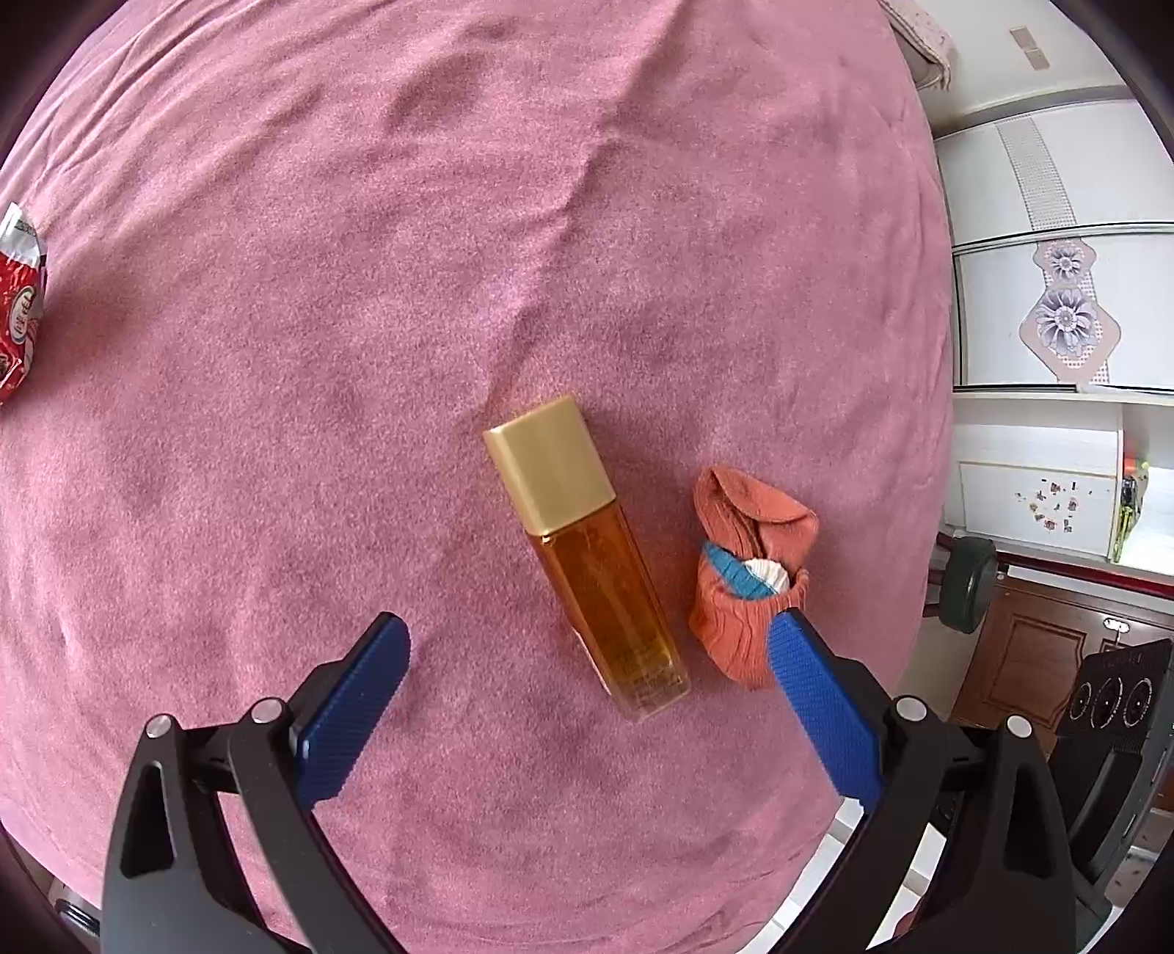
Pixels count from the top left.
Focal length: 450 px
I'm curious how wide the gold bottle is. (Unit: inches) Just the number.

1.1

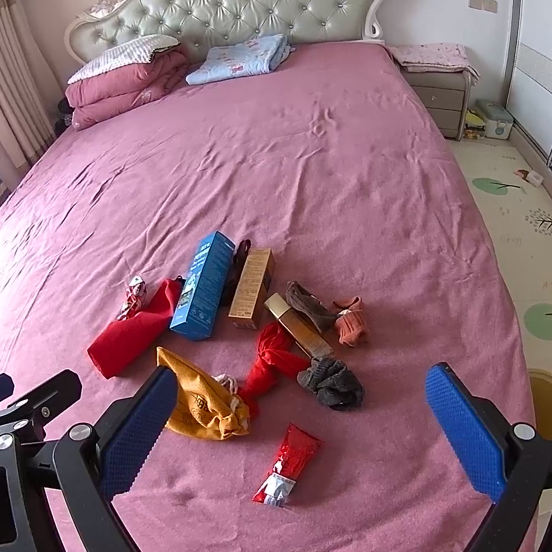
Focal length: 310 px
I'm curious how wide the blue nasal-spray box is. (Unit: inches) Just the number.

2.4

